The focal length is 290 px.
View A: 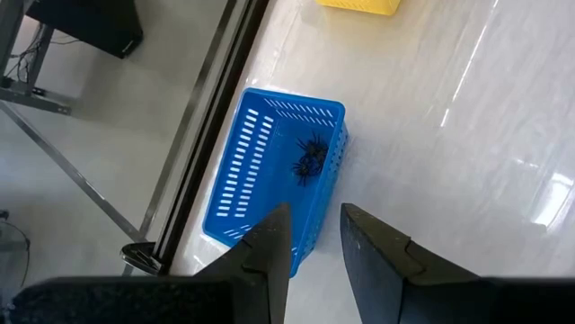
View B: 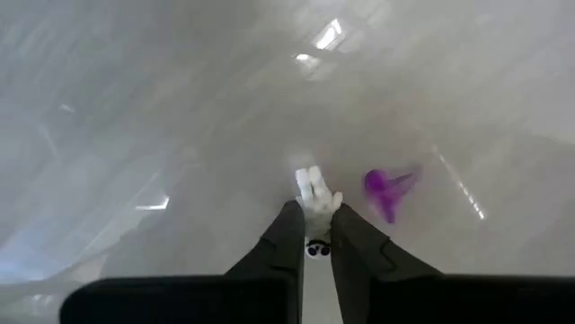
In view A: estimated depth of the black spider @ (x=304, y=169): 30.5 cm
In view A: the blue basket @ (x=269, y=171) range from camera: 32.8 cm
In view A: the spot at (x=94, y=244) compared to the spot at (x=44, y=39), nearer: the spot at (x=94, y=244)
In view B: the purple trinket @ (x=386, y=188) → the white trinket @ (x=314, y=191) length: 3.0 cm
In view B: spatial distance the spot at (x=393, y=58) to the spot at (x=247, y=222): 7.7 cm
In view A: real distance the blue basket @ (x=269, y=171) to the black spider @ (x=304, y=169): 4.5 cm
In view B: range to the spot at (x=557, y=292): 3.5 cm
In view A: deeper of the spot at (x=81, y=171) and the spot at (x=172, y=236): the spot at (x=81, y=171)
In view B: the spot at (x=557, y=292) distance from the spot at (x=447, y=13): 8.5 cm
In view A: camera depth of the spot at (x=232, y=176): 30.5 cm
